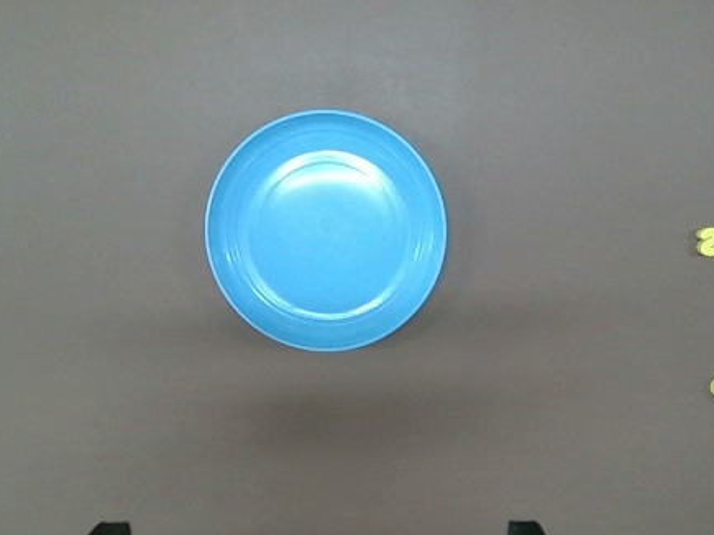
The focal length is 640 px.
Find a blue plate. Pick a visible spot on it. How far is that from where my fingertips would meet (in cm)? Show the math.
Where the fingertips would meet: pixel (321, 534), depth ≈ 16.4 cm
Blue plate: pixel (325, 209), depth ≈ 53.4 cm
Ahead = object depth − fingertip depth = 53.4 − 16.4 = 37.0 cm
Right of the fingertips ≈ -1.9 cm
Down from the fingertips ≈ -13.4 cm
Total distance = √(ahead² + right² + down²) = √(37.0² + (-1.9)² + (-13.4)²) = 39.4 cm
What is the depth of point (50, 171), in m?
0.53
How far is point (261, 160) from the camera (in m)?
0.52
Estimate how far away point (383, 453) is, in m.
0.57
